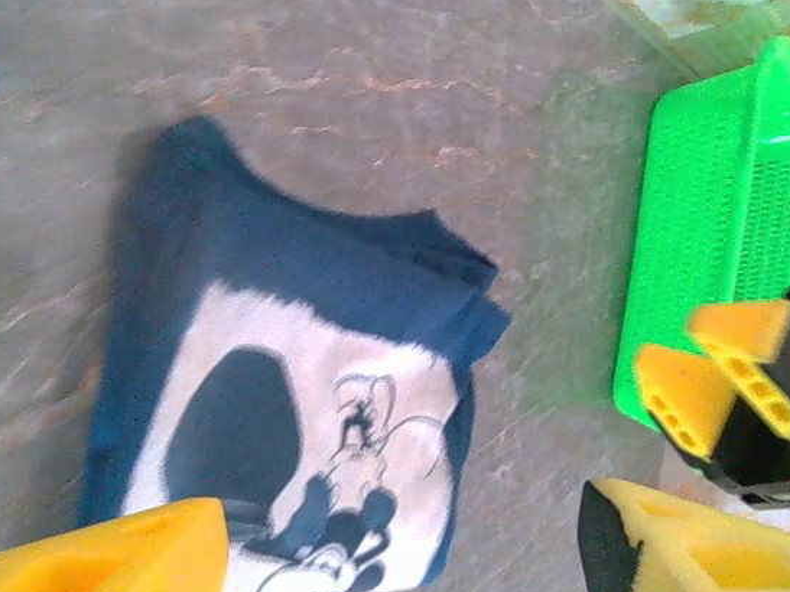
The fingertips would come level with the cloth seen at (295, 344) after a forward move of 0.130 m.
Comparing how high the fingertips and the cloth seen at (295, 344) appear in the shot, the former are lower.
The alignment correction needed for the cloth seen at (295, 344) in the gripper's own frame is 0.043 m left and 0.045 m down.
